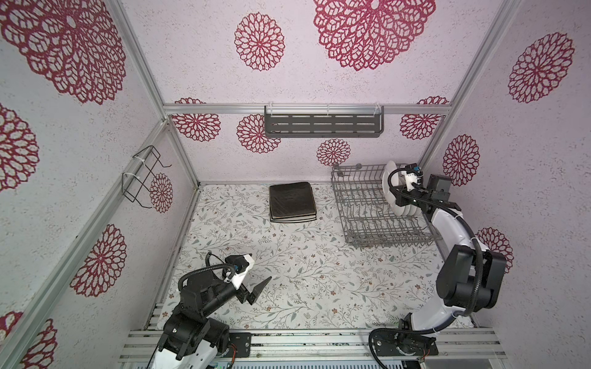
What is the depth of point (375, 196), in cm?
117.2
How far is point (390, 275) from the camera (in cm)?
91.1
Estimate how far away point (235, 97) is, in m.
0.93
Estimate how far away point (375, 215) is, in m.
1.10
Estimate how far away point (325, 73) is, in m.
0.86
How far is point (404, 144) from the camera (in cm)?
111.5
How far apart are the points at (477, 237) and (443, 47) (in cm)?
69.3
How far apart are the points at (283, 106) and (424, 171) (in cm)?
79.4
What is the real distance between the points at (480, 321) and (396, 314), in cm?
31.9
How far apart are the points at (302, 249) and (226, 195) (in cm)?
49.6
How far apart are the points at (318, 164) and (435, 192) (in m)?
0.62
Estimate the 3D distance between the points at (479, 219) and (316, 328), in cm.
71.3
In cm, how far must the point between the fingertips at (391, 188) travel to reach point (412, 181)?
12.1
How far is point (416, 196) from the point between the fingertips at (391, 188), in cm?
14.2
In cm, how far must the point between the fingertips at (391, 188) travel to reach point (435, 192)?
21.3
